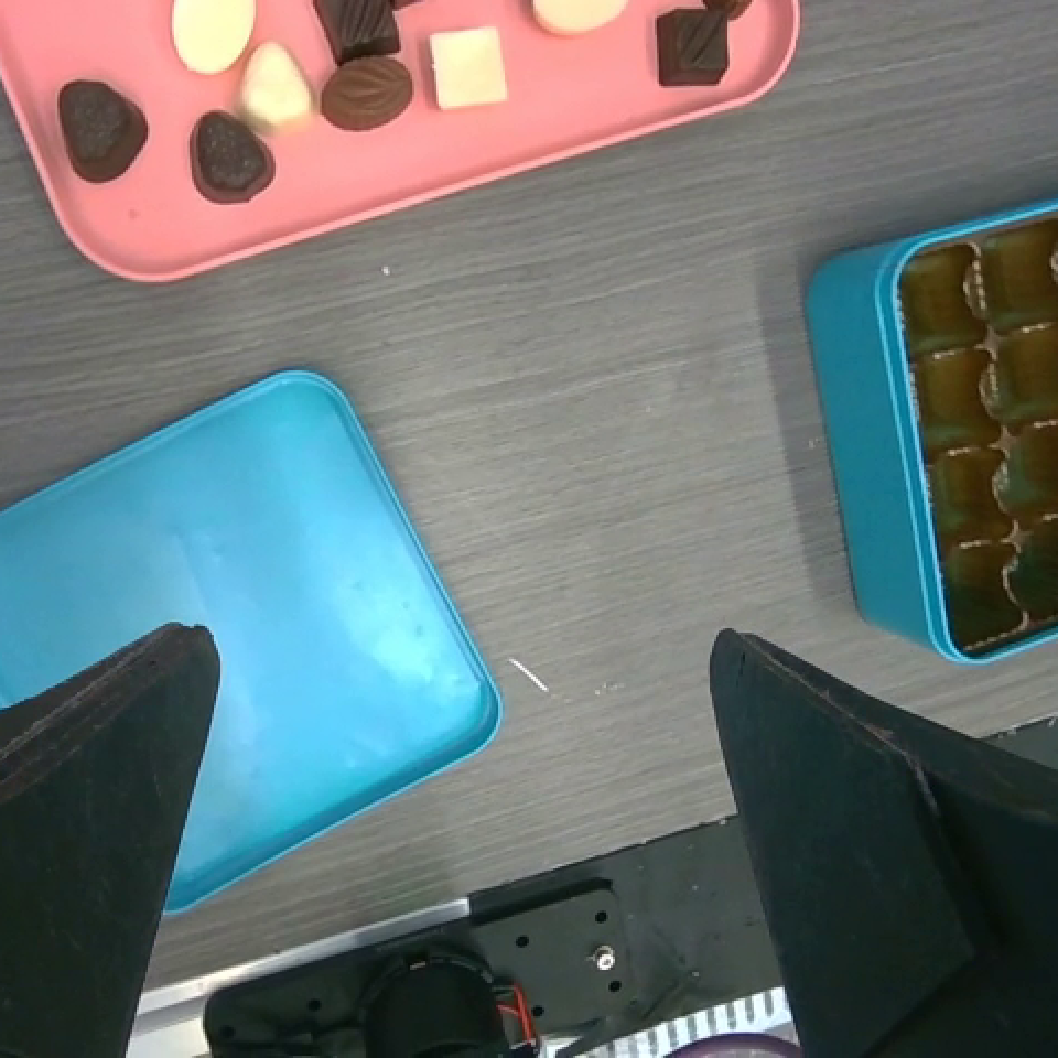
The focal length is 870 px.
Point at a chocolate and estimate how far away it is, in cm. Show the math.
Pixel: (104, 126)
Edge pixels: (62, 132), (146, 132)
Span in the image = 146 − 62 = 84 px
Physical span ≈ 2.9 cm
Distance = focal length × physical span ÷ span in the image = 870 × 2.9 ÷ 84 = 30.0 cm
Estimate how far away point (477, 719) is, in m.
0.39
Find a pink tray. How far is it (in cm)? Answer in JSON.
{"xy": [583, 93], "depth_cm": 35.3}
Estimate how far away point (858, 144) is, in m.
0.38
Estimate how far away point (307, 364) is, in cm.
35.3
